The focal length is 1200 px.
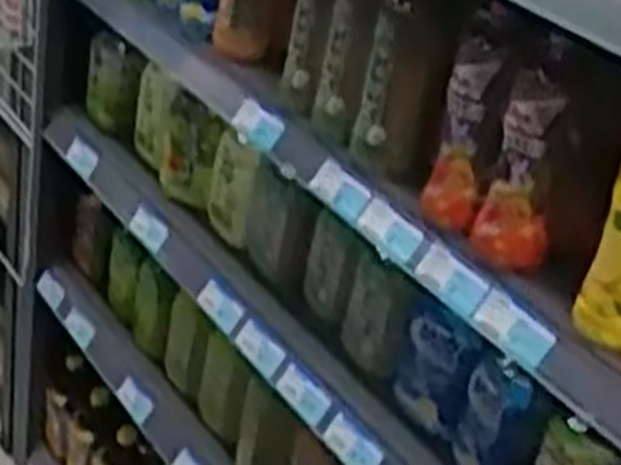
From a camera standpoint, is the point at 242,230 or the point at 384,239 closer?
the point at 384,239

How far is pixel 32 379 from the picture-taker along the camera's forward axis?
219.3cm

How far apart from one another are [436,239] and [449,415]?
0.213 m

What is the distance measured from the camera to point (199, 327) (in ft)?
5.457

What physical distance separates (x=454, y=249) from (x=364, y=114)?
0.577 ft

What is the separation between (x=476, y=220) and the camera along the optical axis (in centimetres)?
109.1

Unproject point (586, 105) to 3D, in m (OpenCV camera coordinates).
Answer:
(0.228, -0.105, 1.011)

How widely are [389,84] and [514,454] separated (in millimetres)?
385

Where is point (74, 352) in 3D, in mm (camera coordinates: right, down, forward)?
(-399, 204, 2008)

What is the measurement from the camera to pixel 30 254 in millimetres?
2515

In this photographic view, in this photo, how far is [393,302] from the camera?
130.0 centimetres

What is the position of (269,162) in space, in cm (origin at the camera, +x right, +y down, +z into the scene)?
(-5.1, -8.7, 148.2)

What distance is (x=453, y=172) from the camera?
3.796 feet

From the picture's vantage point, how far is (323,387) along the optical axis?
52.39 inches

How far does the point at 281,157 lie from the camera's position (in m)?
1.467

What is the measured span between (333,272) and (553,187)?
410 mm

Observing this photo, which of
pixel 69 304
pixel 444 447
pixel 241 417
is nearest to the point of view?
pixel 444 447

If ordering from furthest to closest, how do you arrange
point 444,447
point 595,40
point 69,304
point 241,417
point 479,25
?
1. point 69,304
2. point 241,417
3. point 444,447
4. point 479,25
5. point 595,40

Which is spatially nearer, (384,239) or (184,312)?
(384,239)

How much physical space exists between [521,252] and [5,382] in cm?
158.3

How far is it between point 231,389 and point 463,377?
0.436 meters

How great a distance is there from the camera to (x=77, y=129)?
1.736 m

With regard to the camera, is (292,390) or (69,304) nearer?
(292,390)
